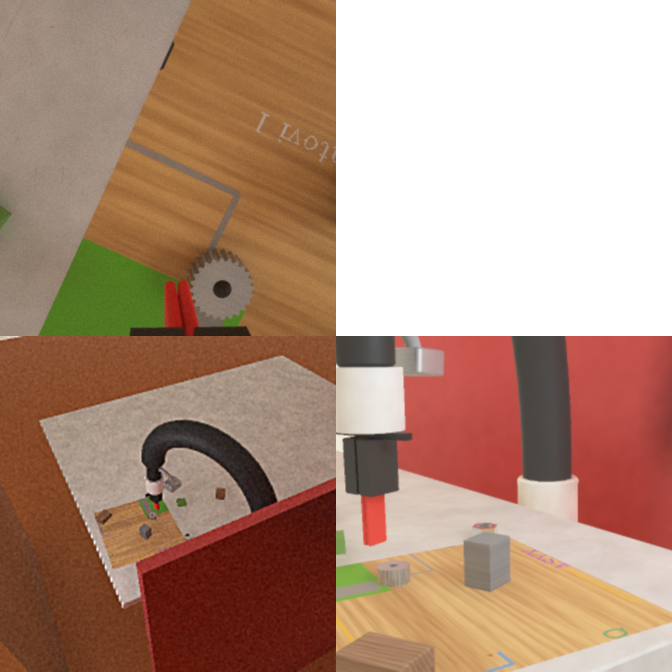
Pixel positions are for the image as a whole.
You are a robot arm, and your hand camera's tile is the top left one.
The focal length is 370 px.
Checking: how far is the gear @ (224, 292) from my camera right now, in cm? 17.2 cm
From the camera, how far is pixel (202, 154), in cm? 17.5 cm
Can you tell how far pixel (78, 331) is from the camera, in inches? 7.1 in
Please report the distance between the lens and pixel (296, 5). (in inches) 6.7 in
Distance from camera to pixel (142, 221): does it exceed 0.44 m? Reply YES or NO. NO
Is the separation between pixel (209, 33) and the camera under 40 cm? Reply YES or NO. YES
